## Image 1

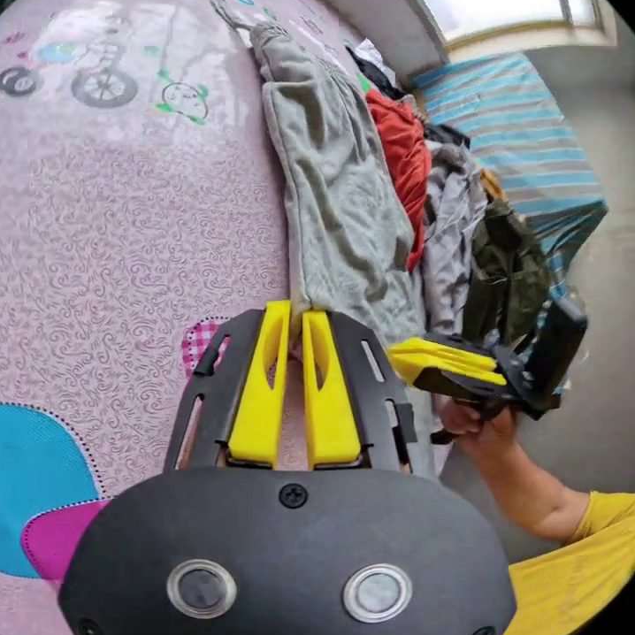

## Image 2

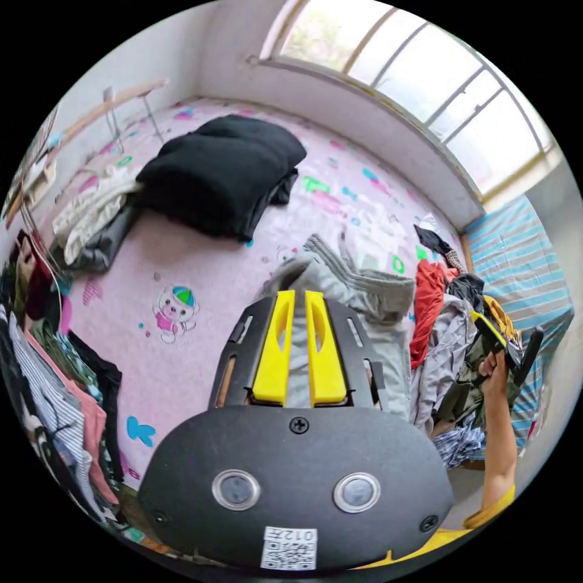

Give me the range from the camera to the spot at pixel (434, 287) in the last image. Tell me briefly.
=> 61.4 centimetres or so.
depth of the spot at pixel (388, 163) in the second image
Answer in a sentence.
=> I'd say 113.7 centimetres.
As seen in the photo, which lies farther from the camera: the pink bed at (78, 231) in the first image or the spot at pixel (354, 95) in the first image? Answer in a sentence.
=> The spot at pixel (354, 95) in the first image is the farther one.
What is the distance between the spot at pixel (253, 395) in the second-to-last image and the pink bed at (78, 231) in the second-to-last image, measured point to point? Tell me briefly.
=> Around 14.3 centimetres.
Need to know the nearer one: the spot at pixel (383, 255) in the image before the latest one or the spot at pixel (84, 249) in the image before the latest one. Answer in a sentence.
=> The spot at pixel (84, 249) in the image before the latest one is closer.
